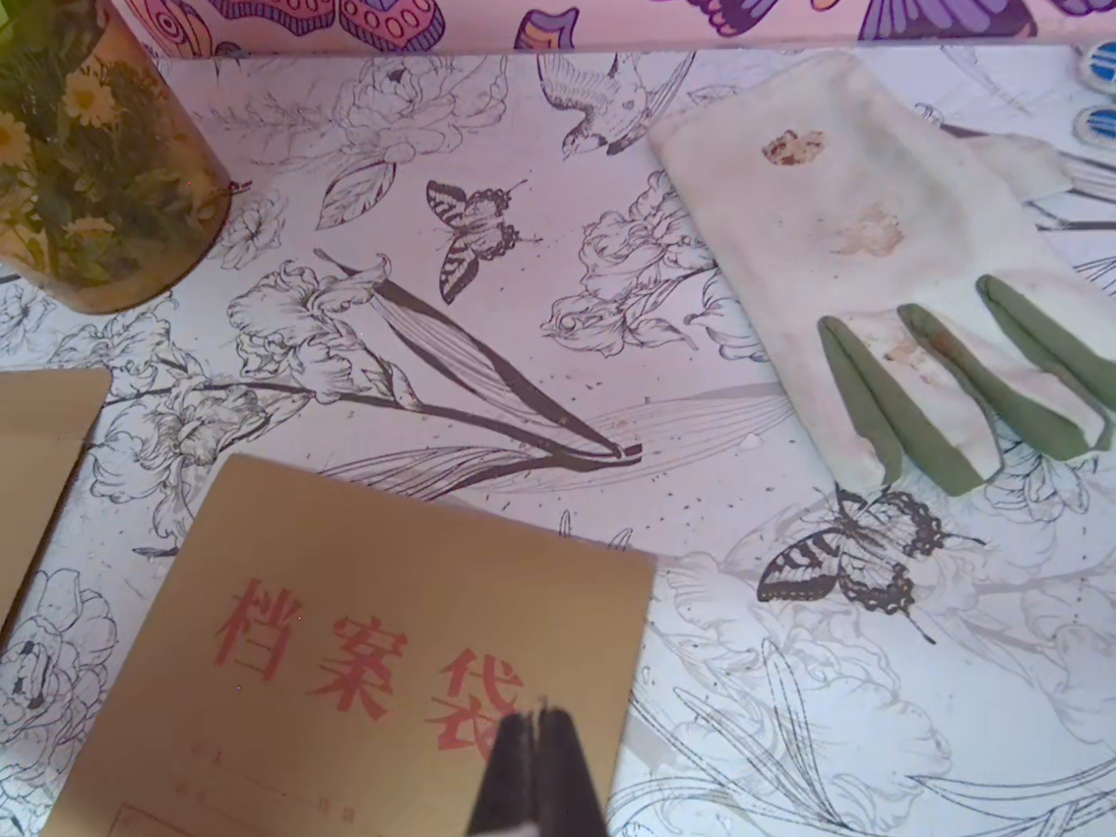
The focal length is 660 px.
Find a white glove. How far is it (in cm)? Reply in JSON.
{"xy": [887, 261], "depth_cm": 33.4}
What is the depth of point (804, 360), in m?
0.319
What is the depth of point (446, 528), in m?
0.325
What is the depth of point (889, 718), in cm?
25.3
